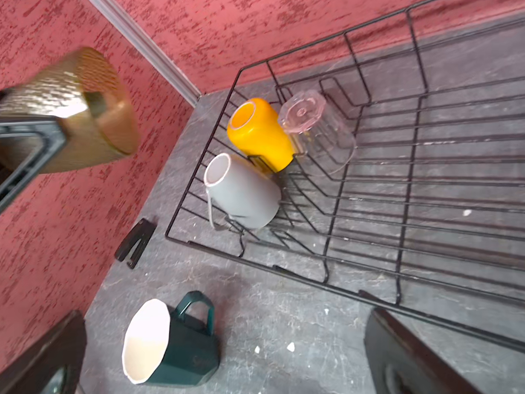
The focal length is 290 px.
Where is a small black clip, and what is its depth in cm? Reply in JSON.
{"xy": [134, 243], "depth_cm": 64.4}
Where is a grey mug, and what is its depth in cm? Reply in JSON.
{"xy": [242, 192], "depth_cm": 39.8}
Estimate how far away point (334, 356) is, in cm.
31.5
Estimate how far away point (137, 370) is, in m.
0.343
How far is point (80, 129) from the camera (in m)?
0.177
